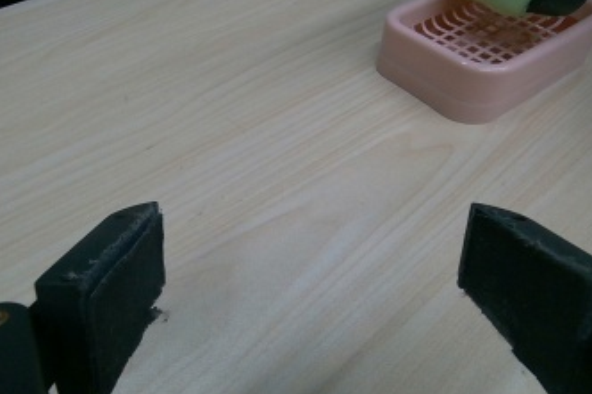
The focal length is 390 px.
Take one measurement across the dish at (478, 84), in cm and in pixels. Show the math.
Physical size ~ 12.4 cm
Opposite edges: (379, 52), (582, 62)
Size in the image = sqrt((582 - 379)**2 + (62 - 52)**2) = 203 px
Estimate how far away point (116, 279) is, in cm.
7.3
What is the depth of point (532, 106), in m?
0.224
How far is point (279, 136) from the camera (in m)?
0.220
